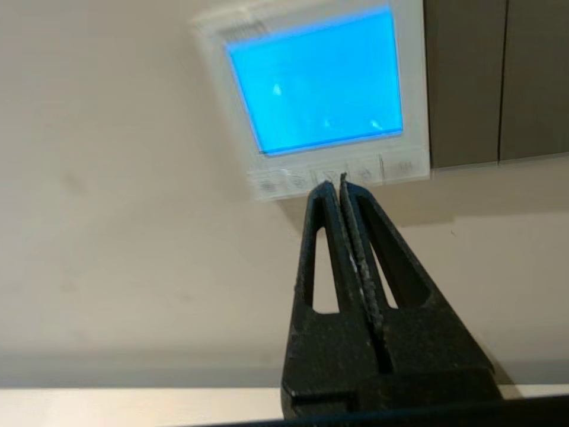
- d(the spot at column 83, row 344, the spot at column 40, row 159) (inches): 8.9
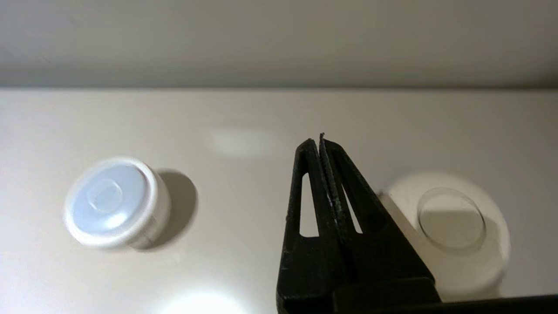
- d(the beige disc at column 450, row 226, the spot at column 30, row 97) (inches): 19.5
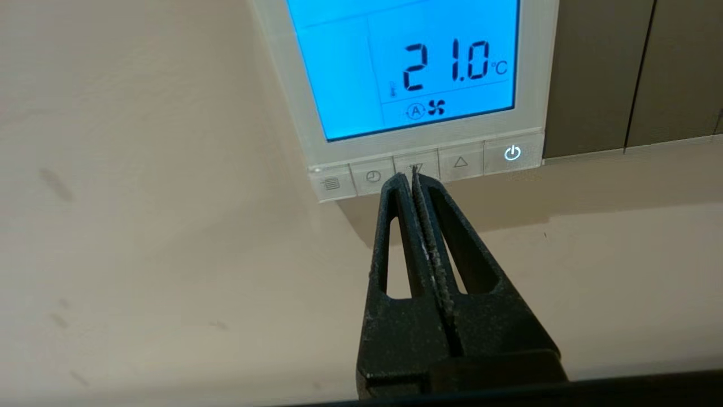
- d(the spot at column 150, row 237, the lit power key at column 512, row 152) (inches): 7.8
